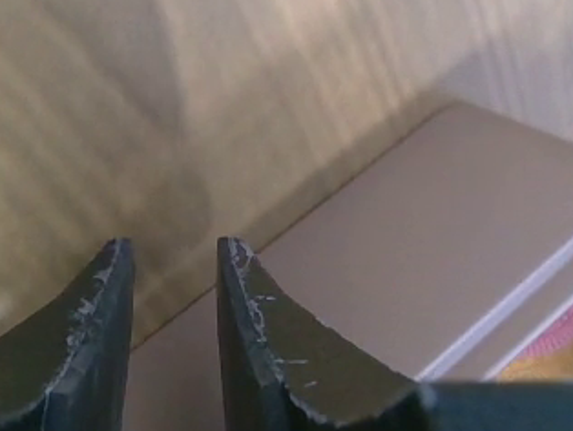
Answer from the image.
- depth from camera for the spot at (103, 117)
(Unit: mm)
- Around 133 millimetres.
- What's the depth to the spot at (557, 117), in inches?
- Around 9.2 inches.
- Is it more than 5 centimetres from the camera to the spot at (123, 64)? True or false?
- True.
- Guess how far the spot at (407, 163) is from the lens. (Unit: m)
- Around 0.185 metres.
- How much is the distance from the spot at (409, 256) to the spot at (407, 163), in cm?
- Around 2.9 centimetres.
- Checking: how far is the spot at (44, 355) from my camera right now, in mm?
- Around 86 millimetres.
